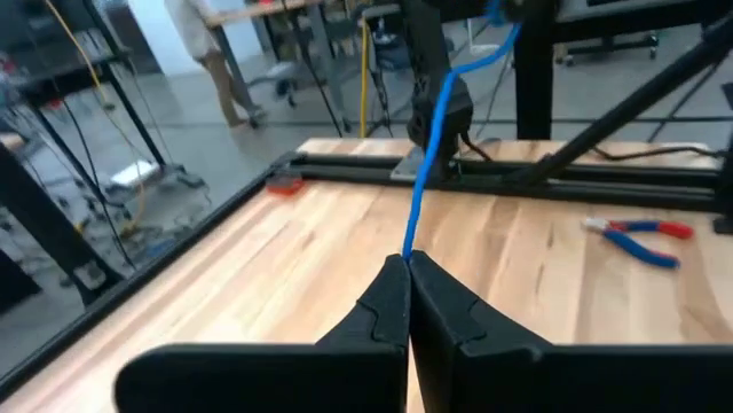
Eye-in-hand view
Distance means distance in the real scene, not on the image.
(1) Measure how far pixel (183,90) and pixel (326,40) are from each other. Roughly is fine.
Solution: 3.3 m
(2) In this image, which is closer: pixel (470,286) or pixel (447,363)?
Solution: pixel (447,363)
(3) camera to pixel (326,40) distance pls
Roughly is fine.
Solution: 2.8 m
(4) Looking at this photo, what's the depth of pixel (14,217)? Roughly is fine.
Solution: 1.5 m
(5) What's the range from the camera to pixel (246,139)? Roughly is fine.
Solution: 3.2 m
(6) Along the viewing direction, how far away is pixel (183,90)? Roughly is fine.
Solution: 5.1 m
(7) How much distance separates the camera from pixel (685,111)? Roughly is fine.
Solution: 2.0 m
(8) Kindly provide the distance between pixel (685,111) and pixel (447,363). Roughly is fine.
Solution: 2.7 m
